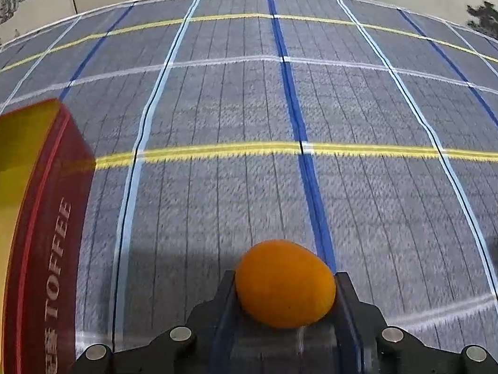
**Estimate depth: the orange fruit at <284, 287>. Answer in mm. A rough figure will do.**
95 millimetres

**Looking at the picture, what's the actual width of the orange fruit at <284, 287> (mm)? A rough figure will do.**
37 millimetres

